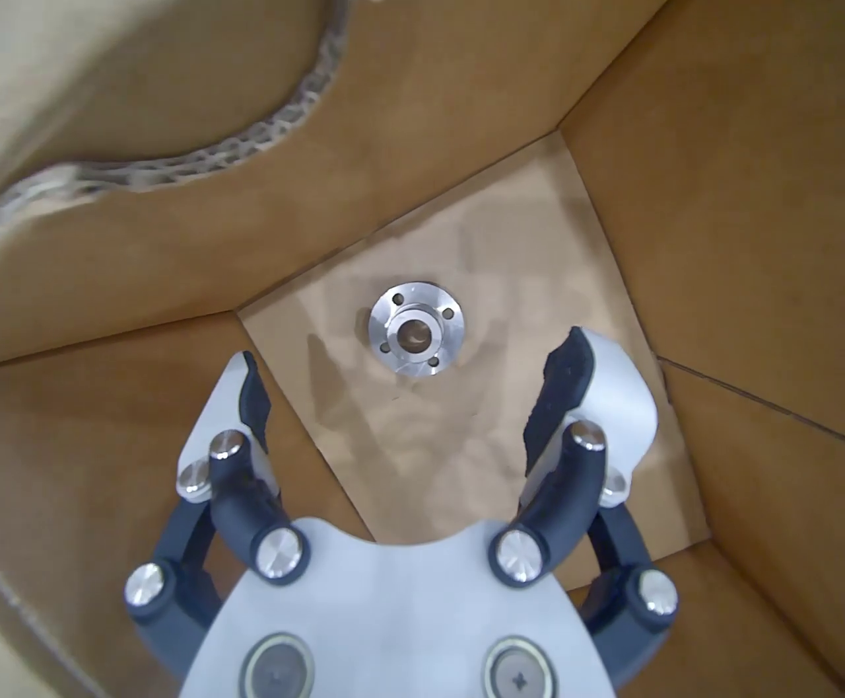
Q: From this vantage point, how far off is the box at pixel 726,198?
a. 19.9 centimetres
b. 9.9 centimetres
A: b. 9.9 centimetres
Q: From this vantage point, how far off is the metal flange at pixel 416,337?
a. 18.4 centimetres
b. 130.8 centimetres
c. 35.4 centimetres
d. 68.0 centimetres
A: a. 18.4 centimetres
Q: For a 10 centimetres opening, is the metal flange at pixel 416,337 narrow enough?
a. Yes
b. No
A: a. Yes
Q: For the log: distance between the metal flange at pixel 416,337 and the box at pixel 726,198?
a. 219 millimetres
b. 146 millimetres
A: b. 146 millimetres
